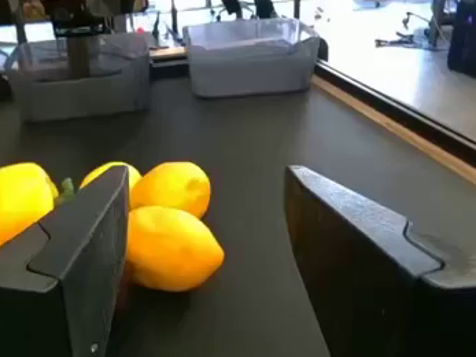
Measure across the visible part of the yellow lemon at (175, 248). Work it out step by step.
True span: about 5.4 cm
Edges: (173, 290), (178, 210)
Span in pixels = sqrt((178 - 173)^2 + (290 - 210)^2) = 80 px
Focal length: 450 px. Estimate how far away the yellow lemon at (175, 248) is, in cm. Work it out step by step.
Depth = focal length * true span / span in pixels = 450 * 5.4 / 80 = 30.4 cm
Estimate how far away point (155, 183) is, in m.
0.362
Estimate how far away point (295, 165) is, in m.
0.474
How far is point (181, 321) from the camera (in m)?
0.296
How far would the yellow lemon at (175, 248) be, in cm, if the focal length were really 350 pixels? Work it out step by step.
Depth = focal length * true span / span in pixels = 350 * 5.4 / 80 = 23.6 cm
